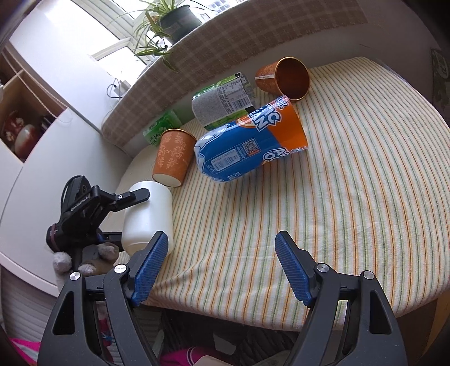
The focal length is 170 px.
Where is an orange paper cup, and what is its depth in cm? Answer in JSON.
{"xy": [175, 153], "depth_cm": 27.0}
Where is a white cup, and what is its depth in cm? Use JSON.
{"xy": [150, 216], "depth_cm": 19.8}
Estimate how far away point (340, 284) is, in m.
0.054
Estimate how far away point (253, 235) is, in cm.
16.7
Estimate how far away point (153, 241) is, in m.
0.096
